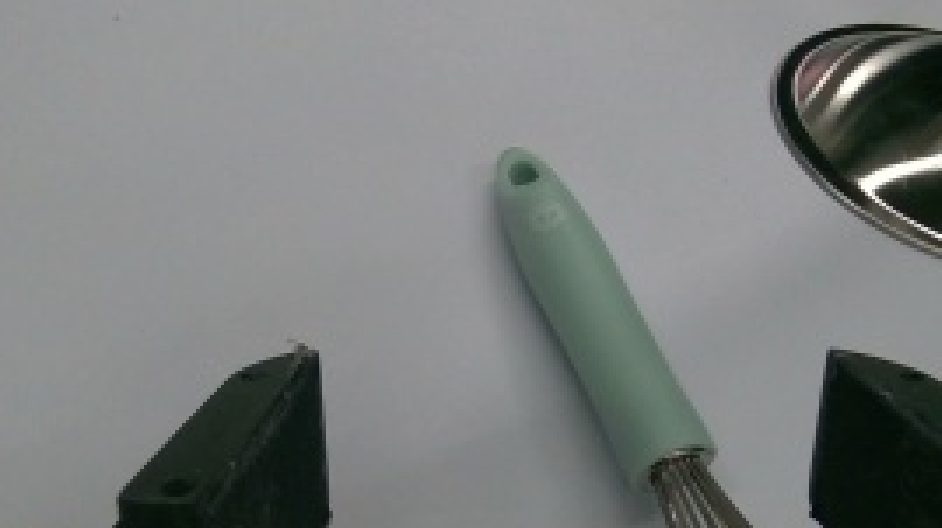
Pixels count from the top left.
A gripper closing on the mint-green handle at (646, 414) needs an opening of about 2.3 cm.
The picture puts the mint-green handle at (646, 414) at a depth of 18.1 cm.
